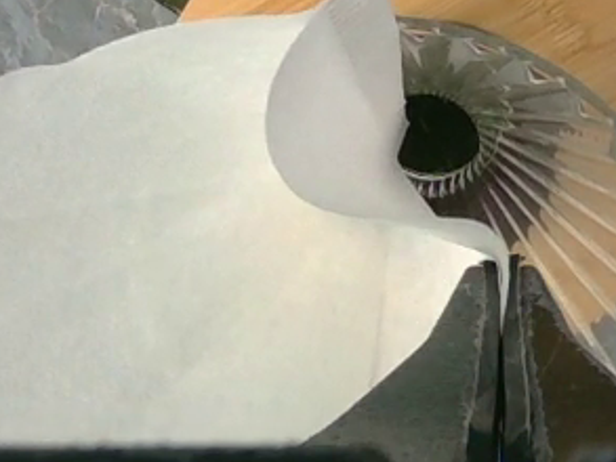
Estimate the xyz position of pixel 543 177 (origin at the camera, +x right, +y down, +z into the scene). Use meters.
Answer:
(0.052, -0.012, 0.195)

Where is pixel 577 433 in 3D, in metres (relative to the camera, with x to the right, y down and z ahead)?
(0.024, 0.018, 0.078)

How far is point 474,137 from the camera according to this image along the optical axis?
0.209 meters

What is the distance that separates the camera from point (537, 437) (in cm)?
7.8

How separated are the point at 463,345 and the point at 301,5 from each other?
0.103 metres

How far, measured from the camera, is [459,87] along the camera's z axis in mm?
197

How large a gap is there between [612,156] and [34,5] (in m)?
0.181

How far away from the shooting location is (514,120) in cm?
19.5

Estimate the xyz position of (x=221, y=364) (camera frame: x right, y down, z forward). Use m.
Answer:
(-0.011, 0.019, 0.136)

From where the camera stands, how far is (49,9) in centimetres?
28.7

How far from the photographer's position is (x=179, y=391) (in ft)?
0.447

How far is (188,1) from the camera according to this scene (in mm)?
208

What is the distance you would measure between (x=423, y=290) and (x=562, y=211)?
3.08 inches

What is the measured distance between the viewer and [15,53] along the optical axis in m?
0.292

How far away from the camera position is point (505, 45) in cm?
18.6
